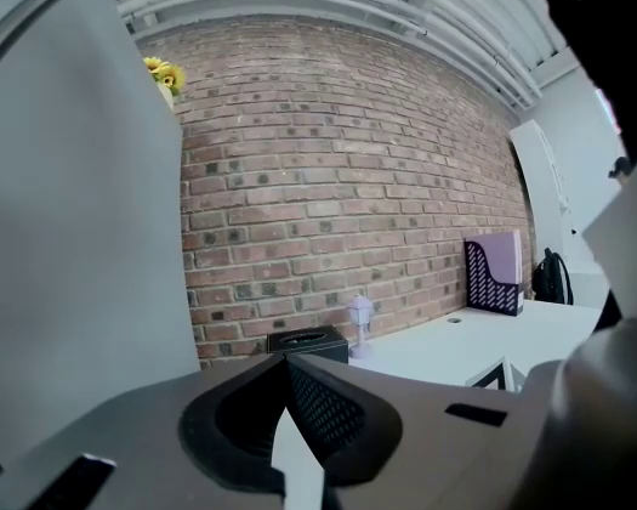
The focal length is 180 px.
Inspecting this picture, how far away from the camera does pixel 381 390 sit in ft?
0.203

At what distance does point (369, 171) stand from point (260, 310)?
0.618m

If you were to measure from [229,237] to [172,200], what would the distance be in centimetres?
19.4

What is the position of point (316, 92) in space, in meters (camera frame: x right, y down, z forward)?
(0.013, -0.661, 0.615)

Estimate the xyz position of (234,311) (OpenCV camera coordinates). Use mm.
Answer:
(-253, 174, 505)

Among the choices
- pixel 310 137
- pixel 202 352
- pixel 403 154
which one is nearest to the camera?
pixel 202 352

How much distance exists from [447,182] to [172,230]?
1.091 meters

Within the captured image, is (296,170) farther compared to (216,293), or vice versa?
(296,170)

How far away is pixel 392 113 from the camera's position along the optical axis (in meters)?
0.712

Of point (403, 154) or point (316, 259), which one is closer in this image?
point (316, 259)

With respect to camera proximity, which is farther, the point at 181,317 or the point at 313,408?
the point at 181,317

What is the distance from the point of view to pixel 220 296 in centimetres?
49.5

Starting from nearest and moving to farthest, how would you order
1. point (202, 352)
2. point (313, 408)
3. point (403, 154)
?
1. point (313, 408)
2. point (202, 352)
3. point (403, 154)

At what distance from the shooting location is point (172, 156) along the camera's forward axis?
36.5cm

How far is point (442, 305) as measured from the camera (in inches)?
28.81

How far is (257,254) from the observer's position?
0.533m

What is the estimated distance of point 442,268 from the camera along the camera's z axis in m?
0.735

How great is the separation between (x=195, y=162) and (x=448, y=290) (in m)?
1.115

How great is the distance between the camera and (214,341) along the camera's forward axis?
0.481m

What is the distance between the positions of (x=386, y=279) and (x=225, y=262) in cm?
55.1

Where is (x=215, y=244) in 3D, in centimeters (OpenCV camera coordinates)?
(-31.0, -3.4, 49.8)

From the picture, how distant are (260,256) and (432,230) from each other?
0.693 meters

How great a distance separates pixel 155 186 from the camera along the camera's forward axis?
28.9 cm
